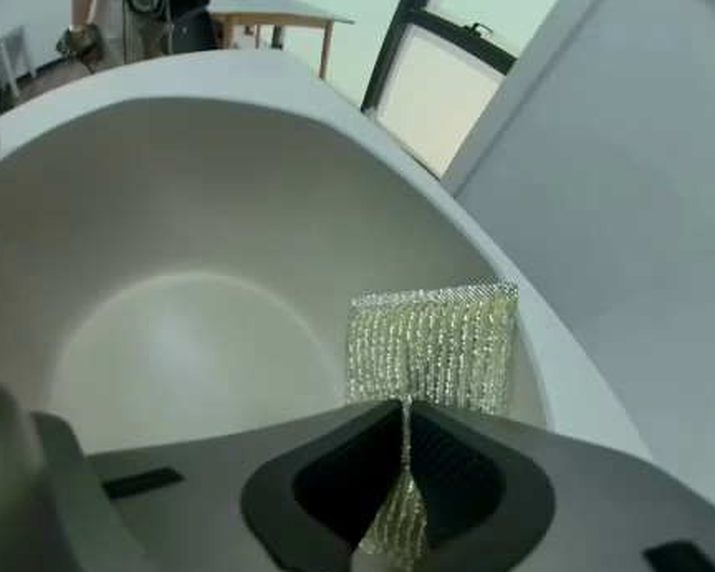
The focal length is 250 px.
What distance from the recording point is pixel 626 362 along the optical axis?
1.603ft

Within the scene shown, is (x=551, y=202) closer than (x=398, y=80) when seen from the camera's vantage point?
Yes

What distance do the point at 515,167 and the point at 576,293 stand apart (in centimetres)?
64.2

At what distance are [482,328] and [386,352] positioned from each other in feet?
0.157

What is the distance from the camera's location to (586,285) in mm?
811

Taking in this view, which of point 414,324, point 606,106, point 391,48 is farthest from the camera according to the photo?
point 391,48

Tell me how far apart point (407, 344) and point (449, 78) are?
1.615 m

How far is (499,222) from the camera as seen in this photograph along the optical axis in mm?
1050

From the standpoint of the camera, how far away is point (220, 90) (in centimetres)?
31.2

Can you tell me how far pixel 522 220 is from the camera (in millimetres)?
951

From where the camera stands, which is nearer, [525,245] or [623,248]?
[623,248]

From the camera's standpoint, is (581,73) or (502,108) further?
(502,108)

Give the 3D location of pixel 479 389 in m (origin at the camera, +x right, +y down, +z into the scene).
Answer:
(0.055, 0.049, 0.103)

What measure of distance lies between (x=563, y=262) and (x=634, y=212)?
1.221 feet

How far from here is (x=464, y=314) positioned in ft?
0.362

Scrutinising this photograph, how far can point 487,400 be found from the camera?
0.101 m

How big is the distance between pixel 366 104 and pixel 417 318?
1942mm

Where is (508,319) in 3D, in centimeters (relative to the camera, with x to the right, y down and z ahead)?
(7.1, 1.7, 10.3)

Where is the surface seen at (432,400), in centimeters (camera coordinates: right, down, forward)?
(3.4, 5.4, 10.8)

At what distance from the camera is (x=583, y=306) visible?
857mm

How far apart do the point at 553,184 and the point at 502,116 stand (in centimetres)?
34.9

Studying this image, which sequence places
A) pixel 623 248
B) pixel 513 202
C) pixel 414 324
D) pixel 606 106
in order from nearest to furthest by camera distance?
pixel 414 324, pixel 606 106, pixel 623 248, pixel 513 202

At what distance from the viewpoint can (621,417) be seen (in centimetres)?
19.4
